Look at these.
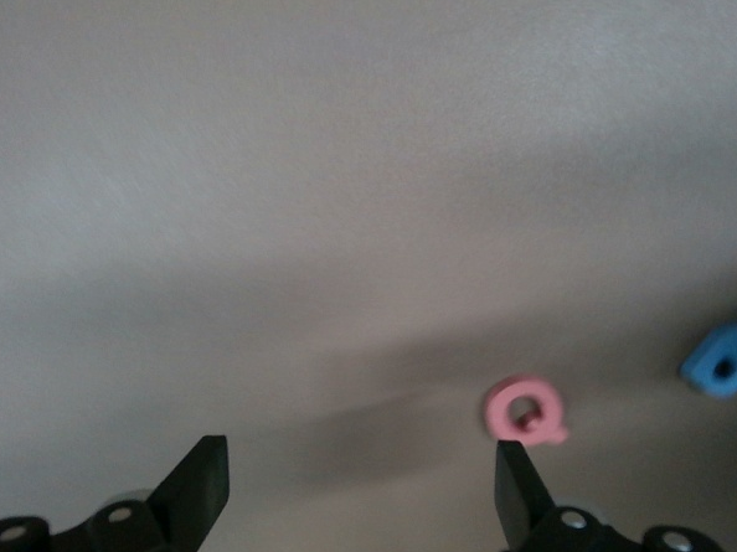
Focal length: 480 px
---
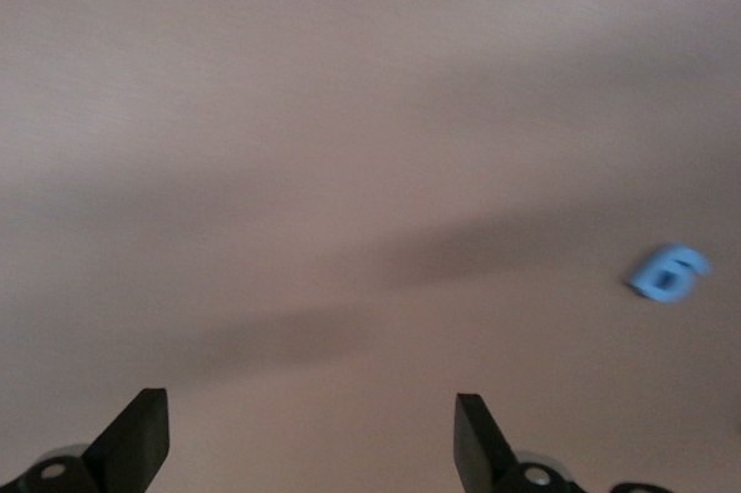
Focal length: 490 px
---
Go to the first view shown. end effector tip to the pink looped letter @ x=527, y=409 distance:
9 centimetres
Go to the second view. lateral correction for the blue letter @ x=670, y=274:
right by 19 centimetres
